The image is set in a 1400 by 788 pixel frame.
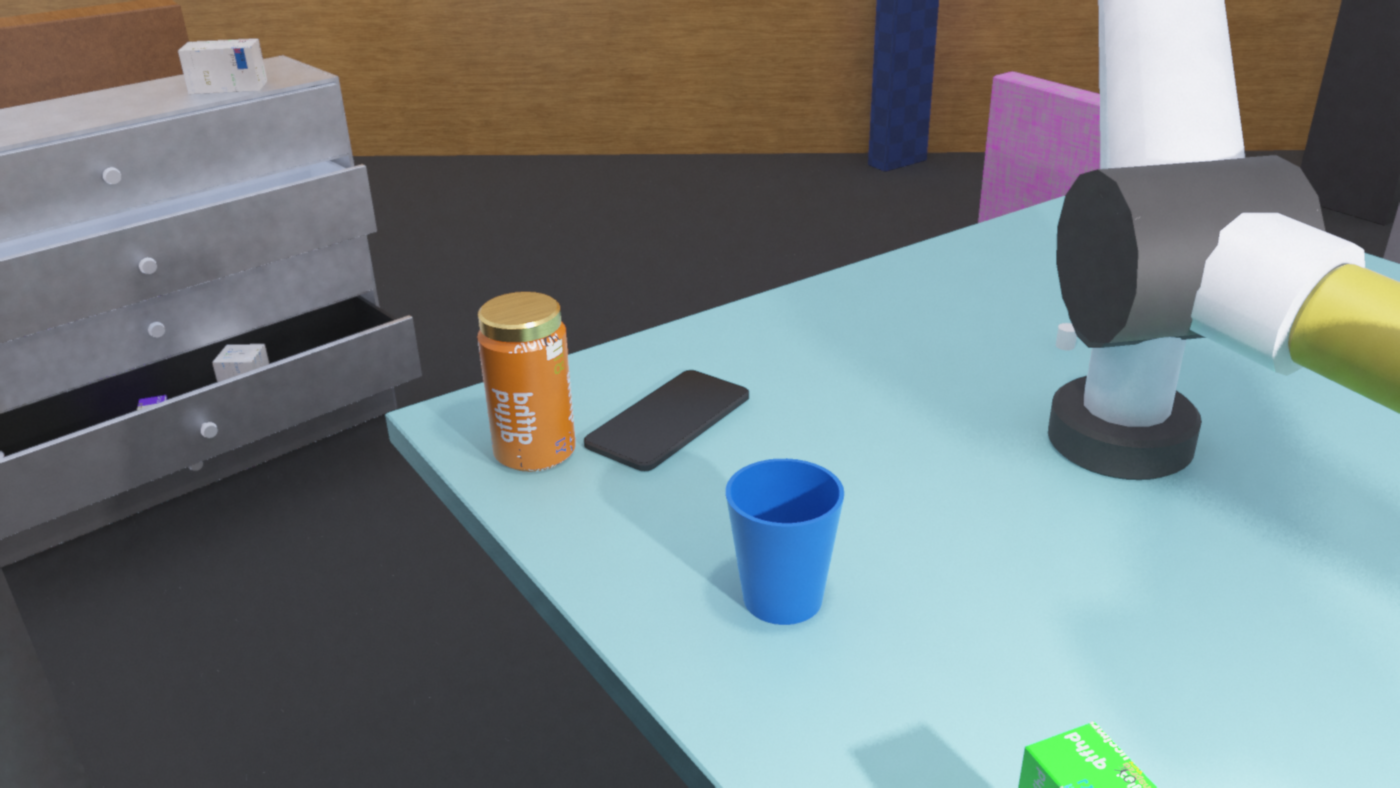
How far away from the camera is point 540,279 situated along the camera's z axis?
10.226 feet

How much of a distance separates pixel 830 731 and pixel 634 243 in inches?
108.65

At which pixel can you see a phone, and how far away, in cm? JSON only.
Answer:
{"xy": [666, 420], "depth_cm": 92.6}

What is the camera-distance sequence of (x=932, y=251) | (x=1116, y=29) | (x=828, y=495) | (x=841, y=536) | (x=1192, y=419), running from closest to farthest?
(x=1116, y=29)
(x=828, y=495)
(x=841, y=536)
(x=1192, y=419)
(x=932, y=251)

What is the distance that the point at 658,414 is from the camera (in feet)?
3.07

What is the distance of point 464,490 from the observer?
33.91 inches

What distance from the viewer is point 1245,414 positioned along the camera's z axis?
0.93m

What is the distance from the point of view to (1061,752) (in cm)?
50.8

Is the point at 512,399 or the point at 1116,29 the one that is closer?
the point at 1116,29

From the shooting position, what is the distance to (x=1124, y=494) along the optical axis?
838 millimetres

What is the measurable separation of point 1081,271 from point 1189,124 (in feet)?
0.29

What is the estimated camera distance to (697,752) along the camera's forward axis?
0.64 meters

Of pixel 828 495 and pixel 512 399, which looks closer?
pixel 828 495

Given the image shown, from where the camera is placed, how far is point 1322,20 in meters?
3.69

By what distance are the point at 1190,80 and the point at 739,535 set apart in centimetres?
35.1

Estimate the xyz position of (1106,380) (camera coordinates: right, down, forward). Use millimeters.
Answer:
(300, -10, 848)

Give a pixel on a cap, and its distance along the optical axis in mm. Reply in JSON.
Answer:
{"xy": [1066, 337], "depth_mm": 1025}

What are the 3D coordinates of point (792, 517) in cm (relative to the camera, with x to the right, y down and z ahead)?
(6.0, 8.0, 74.7)

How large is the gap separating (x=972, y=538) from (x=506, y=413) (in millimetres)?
347
